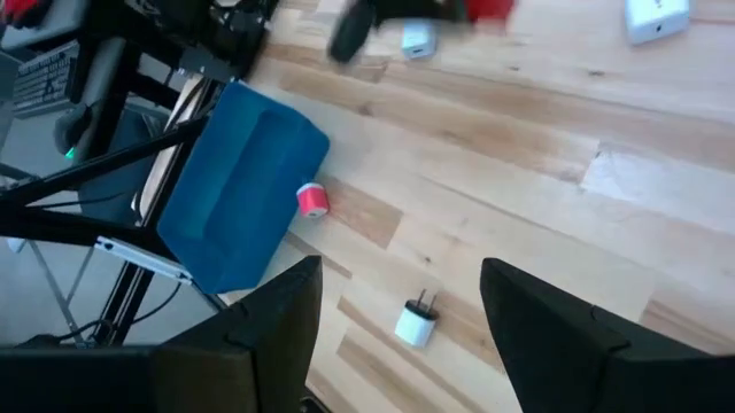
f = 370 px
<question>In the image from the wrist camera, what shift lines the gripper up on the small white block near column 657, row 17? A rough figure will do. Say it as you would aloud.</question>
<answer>nine inches to the right / four inches up</answer>
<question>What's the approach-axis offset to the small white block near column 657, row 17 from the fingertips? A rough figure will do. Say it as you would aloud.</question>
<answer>nine inches</answer>
